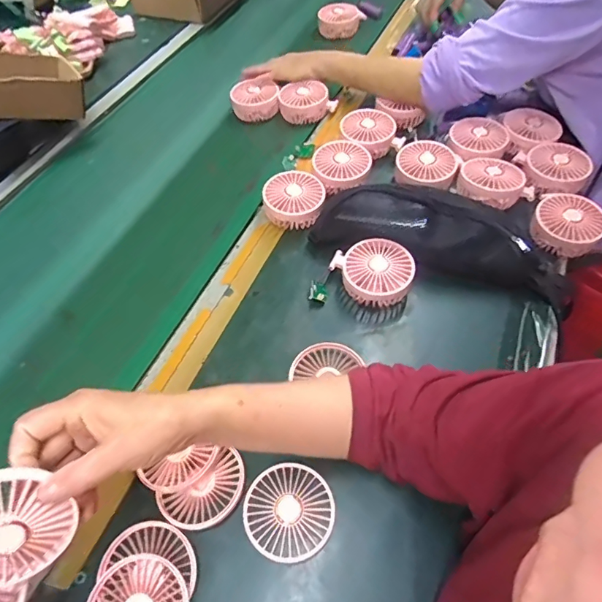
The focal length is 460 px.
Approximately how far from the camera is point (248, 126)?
2.758ft

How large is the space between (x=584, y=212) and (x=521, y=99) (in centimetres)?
29.4

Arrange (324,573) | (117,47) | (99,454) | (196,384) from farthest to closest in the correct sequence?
(117,47)
(196,384)
(324,573)
(99,454)

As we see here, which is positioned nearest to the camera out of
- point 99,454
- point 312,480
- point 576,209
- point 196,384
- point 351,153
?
point 99,454

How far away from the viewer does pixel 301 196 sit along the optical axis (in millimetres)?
642

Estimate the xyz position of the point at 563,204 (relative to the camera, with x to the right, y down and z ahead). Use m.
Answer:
(0.350, -0.128, 0.608)

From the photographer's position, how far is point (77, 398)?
328 mm

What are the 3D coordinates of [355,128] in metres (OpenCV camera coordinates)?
(0.085, -0.270, 0.717)

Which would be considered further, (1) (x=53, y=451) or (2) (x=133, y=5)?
(2) (x=133, y=5)

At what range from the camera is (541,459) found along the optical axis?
25.0 centimetres

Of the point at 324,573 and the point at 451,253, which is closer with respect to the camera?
the point at 324,573

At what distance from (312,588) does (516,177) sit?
0.569m

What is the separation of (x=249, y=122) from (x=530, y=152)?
0.477 metres

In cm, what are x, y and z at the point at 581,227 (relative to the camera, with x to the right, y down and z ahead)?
(36.3, -9.5, 59.0)

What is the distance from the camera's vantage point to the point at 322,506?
1.467 feet

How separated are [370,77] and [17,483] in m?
0.770

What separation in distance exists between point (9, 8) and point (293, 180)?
1.008 meters

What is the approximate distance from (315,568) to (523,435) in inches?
10.40

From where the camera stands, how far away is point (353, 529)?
0.445 m

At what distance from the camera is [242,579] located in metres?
0.422

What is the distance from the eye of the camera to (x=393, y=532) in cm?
44.1

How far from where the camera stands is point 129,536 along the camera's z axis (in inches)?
17.25

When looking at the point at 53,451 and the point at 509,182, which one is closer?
the point at 53,451
